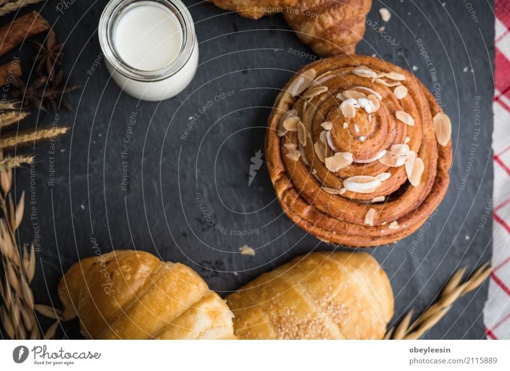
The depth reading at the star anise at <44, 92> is 17 inches.
